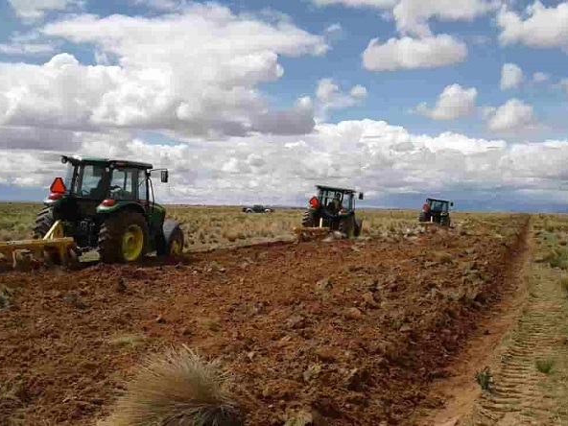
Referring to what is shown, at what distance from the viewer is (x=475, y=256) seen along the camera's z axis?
18.8m

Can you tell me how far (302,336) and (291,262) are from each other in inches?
300

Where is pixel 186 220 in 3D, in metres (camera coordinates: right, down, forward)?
(-7.48, 0.55, 45.06)

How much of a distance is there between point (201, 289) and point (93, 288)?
182 centimetres

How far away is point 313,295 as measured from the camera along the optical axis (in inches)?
398

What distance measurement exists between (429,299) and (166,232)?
7.00 meters

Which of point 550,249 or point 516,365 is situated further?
point 550,249

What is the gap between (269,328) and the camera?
7.72m

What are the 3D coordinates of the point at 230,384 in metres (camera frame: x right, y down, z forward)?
(-0.47, 1.52, 5.22)

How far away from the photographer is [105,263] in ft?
41.0

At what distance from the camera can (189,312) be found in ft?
27.9

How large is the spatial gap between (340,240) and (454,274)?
27.3ft

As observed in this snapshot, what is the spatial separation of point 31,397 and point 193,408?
1.60 meters

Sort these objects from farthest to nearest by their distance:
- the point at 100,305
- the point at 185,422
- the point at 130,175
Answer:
the point at 130,175 > the point at 100,305 > the point at 185,422

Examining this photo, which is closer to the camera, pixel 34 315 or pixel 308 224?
pixel 34 315

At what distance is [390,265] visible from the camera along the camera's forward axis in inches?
592

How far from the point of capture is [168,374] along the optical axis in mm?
4652

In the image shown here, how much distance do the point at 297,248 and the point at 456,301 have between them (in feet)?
29.2

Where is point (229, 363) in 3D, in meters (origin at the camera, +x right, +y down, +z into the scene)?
(-0.56, 1.55, 6.06)

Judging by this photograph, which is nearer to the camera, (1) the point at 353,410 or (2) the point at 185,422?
(2) the point at 185,422

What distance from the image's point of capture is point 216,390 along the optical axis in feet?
15.5

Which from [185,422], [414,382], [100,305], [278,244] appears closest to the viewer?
[185,422]

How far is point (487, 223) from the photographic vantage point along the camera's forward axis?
183 ft
